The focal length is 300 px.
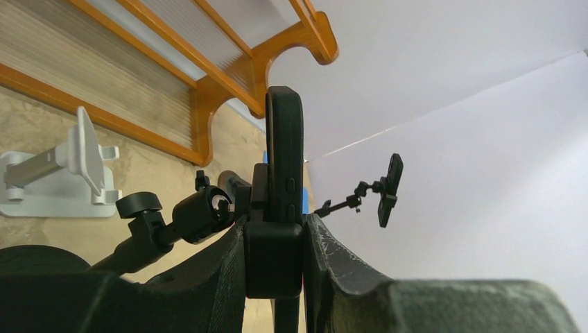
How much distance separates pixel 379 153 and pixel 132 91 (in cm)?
81.3

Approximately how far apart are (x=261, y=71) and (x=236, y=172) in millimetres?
237

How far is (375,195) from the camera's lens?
3.342 feet

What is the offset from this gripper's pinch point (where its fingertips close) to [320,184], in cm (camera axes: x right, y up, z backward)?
(9.2, -3.4, -98.0)

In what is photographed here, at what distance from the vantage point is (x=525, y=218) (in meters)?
0.806

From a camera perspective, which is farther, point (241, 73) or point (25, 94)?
point (241, 73)

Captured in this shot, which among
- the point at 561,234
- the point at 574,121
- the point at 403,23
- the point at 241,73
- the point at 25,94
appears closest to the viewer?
the point at 25,94

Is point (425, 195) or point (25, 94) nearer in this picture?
point (25, 94)

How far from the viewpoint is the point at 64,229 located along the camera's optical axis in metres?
0.313

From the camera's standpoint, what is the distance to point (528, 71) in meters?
0.907

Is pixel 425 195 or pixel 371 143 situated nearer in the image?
pixel 425 195

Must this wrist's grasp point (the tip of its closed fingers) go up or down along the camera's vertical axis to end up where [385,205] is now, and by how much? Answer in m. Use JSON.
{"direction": "down", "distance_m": 0.048}

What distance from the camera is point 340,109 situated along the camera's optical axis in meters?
0.886

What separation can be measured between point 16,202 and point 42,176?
0.149 ft

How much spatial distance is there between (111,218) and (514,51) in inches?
39.29

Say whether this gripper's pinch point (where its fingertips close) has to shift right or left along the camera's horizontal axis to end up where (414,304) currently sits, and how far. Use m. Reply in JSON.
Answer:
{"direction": "right", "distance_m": 0.022}

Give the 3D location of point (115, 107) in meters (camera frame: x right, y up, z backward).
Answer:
(-0.264, 0.089, -0.426)

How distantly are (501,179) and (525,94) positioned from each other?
28.2 cm

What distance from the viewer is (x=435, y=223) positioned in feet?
2.967

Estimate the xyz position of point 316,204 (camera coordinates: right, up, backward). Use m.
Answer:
(0.067, -0.130, -1.110)

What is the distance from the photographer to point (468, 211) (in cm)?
87.4

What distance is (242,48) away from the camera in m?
0.525

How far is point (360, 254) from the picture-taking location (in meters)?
0.978

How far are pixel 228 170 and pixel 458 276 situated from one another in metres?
0.700

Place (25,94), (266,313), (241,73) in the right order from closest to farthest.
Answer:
(25,94) → (241,73) → (266,313)

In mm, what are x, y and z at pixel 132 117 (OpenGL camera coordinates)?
(-252, 78, -448)

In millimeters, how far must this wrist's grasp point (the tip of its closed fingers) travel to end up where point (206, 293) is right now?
87
